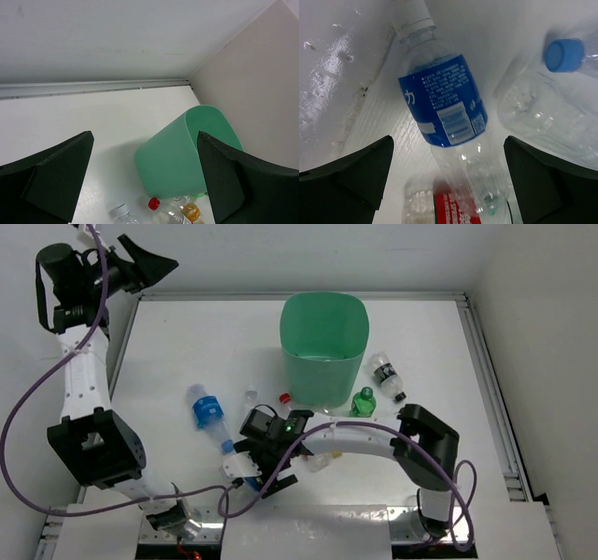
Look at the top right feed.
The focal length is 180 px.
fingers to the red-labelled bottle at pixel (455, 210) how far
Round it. 11 cm.
